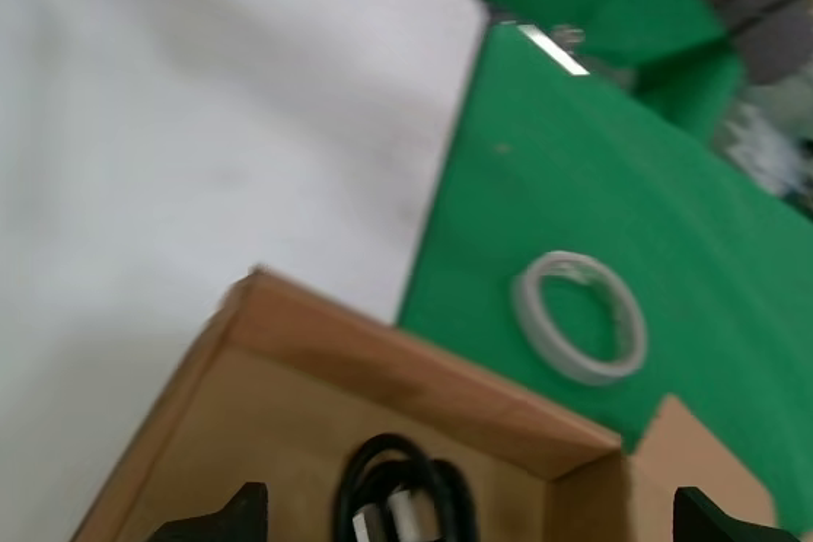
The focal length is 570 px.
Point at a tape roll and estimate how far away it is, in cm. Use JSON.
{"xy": [595, 372], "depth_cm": 33.6}
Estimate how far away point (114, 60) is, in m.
0.300
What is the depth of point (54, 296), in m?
0.222
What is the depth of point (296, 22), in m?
0.396
